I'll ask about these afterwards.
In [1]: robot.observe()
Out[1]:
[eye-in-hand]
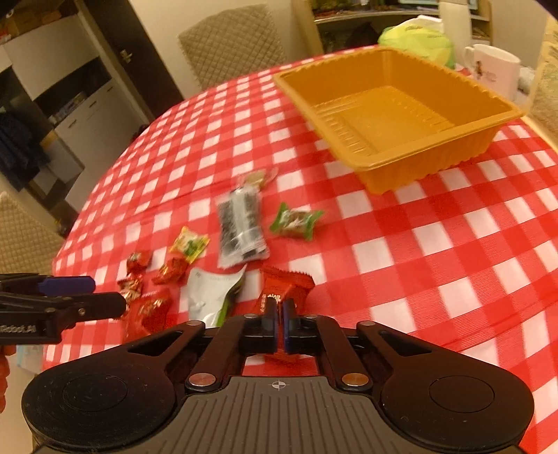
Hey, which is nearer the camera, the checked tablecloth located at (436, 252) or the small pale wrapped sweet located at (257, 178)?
the checked tablecloth
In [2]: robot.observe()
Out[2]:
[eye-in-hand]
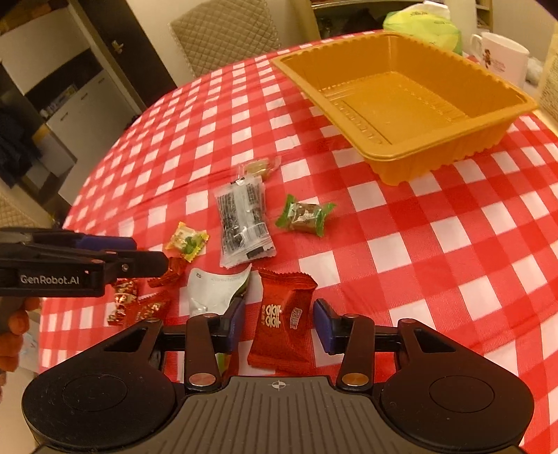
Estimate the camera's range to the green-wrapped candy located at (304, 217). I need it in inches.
approx. 8 inches
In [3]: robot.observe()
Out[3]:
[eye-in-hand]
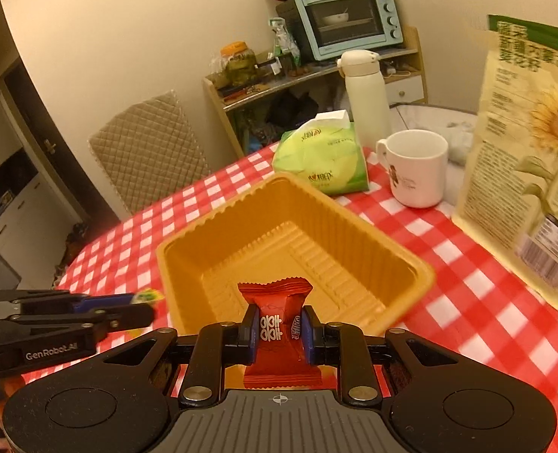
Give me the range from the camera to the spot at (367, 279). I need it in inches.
approx. 11 inches
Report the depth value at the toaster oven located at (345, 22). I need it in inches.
approx. 36 inches
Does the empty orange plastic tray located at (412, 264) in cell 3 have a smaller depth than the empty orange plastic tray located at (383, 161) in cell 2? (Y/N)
N
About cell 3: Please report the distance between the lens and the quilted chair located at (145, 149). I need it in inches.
approx. 42 inches
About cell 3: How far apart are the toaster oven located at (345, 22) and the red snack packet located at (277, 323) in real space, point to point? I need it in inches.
approx. 49 inches
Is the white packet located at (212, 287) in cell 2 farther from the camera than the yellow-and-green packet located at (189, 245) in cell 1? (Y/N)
N
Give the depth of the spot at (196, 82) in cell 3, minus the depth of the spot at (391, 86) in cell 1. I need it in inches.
32 inches
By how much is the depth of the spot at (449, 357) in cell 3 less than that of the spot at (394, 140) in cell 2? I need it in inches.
7 inches
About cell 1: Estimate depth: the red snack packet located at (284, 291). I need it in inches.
approx. 6 inches
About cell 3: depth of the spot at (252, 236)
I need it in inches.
approx. 16 inches
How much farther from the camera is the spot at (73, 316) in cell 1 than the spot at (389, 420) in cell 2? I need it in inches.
3 inches
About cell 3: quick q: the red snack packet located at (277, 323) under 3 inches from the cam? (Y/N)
N
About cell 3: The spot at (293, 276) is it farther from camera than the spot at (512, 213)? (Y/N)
Y
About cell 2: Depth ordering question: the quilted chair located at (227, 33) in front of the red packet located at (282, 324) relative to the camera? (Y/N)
N
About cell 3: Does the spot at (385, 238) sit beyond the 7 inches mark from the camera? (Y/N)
Y
